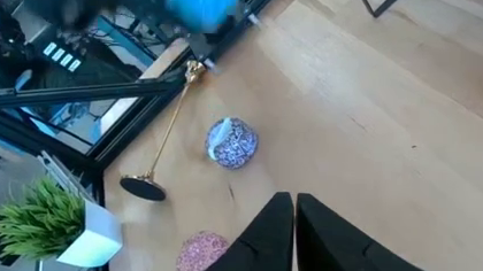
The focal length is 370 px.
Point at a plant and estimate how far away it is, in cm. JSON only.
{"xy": [39, 226], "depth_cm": 46.8}
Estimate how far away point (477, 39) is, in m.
0.352
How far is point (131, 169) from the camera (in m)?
0.643
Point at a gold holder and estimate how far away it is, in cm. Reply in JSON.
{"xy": [139, 184], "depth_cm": 50.8}
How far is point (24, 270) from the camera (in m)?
2.654
